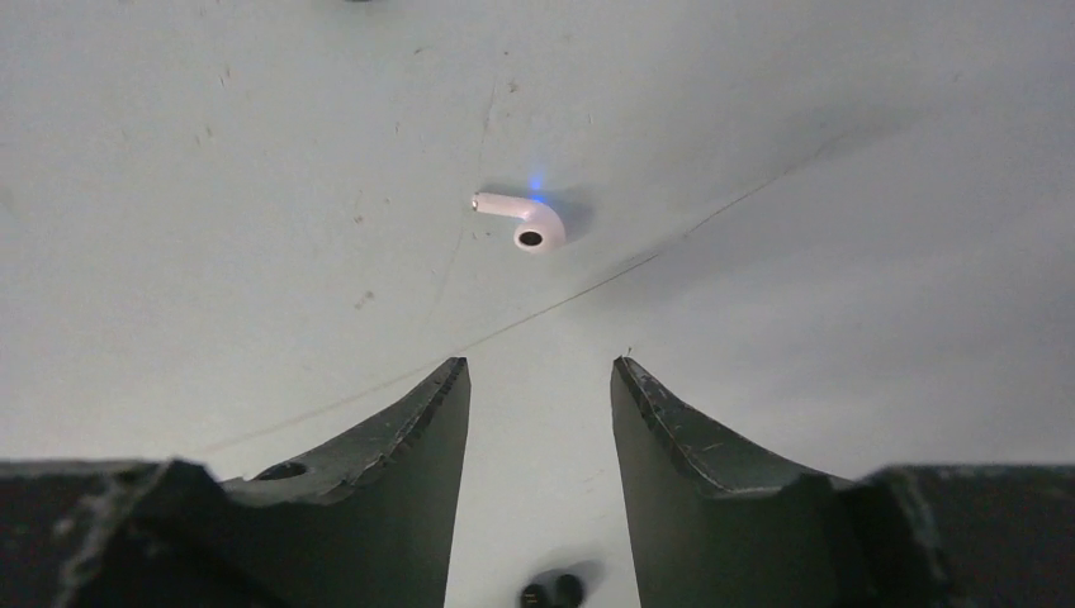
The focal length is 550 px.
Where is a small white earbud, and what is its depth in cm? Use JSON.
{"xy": [539, 233], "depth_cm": 17.3}
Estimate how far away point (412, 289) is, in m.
0.18
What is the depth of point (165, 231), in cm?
16.9
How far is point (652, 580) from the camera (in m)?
0.10
